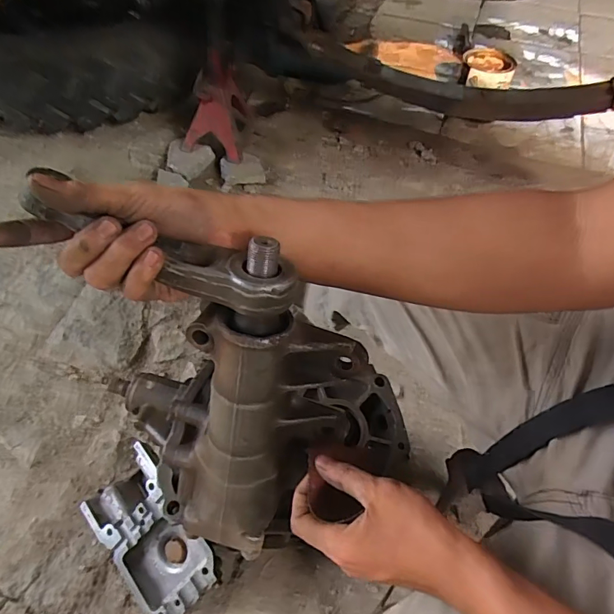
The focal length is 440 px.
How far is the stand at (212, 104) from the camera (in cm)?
111.1
